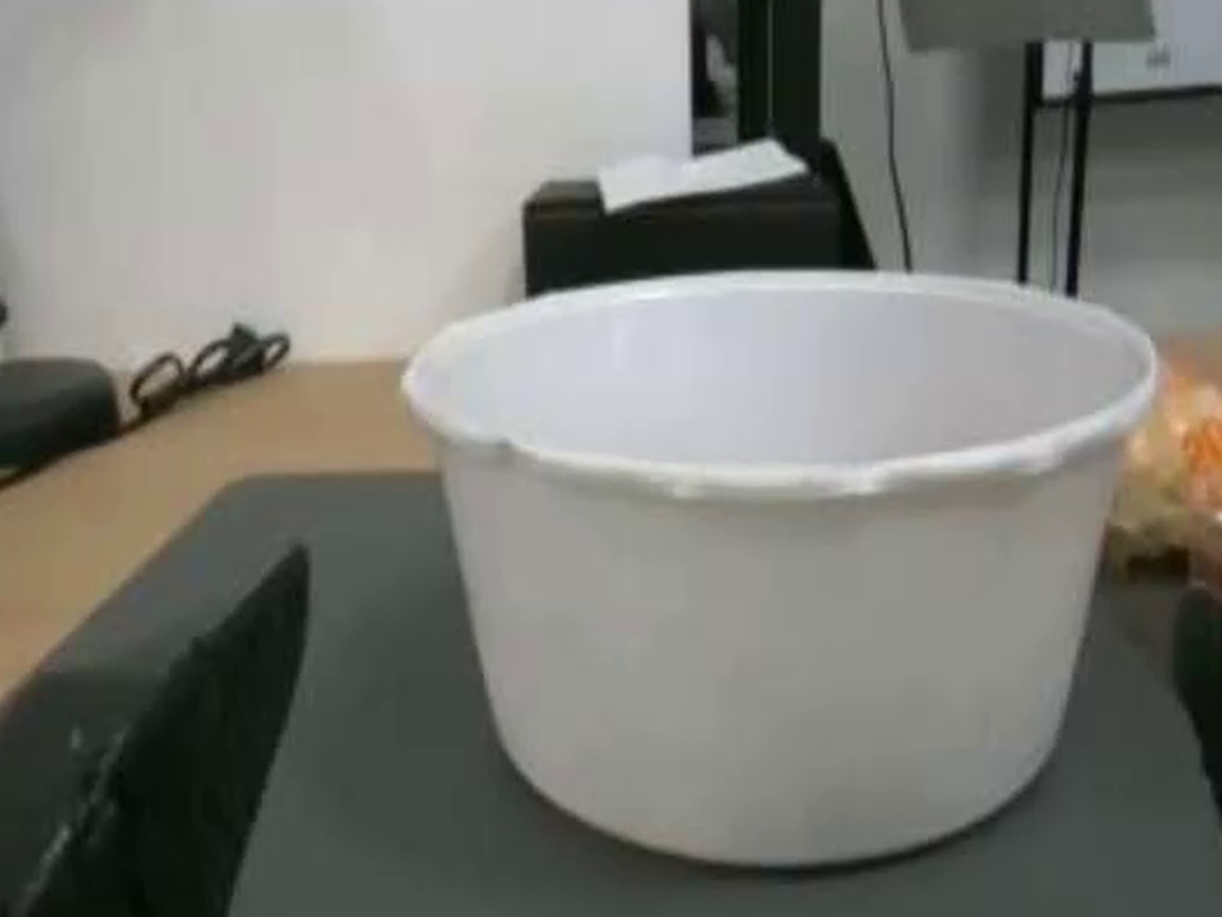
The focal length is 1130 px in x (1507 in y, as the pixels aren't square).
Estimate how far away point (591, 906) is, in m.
0.30
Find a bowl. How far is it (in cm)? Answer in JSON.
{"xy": [781, 561], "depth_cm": 26.1}
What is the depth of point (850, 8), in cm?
273.2
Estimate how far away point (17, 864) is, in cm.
8.1
